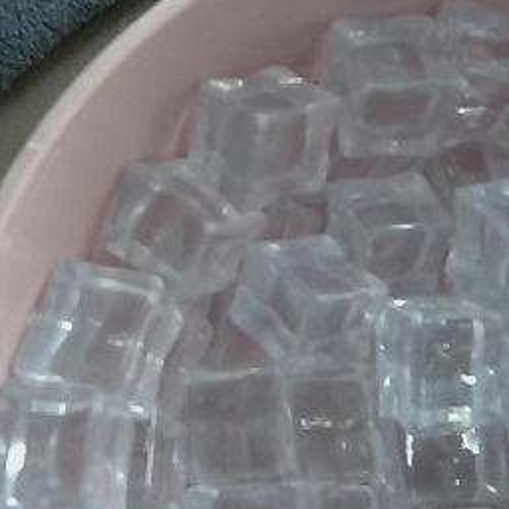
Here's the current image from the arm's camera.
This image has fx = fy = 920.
**Can I get the width of the ice at x=263, y=128? No need to be exact. Spell it out.**
three centimetres

**Let me know the depth of the ice at x=263, y=128. No need to be exact. Spell it out.**
eighteen centimetres

